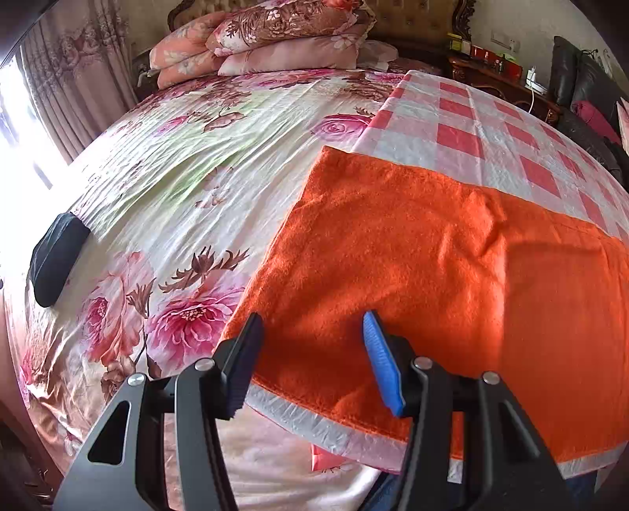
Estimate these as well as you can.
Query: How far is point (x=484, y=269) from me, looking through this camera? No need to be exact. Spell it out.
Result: One hundred thirty millimetres.
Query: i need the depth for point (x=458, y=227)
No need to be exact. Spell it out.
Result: One hundred forty-nine millimetres.
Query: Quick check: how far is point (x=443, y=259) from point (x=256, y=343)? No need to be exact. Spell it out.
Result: One hundred twenty millimetres.
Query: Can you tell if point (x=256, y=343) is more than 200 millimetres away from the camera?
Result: No.
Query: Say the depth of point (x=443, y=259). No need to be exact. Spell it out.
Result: One hundred thirty-eight millimetres.
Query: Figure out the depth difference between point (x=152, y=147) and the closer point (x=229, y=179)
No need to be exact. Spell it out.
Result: One hundred fifty-nine millimetres.
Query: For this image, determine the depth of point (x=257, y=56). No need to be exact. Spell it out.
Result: Seven hundred forty-eight millimetres.
